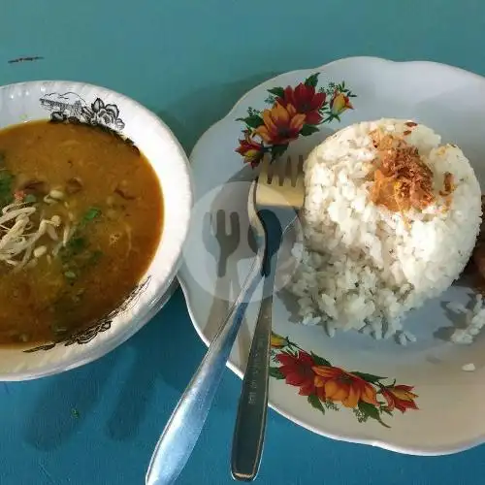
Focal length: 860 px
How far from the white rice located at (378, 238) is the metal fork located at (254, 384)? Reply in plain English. It comes to 126 mm.
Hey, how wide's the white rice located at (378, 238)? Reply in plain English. The white rice located at (378, 238): about 96 mm.
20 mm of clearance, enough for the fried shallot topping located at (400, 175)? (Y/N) N.
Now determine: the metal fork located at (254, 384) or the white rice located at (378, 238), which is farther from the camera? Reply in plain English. Farther: the white rice
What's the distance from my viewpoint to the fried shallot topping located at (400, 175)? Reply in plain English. Estimated at 463 mm.
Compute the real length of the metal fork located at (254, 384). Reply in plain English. It's about 163 mm long.
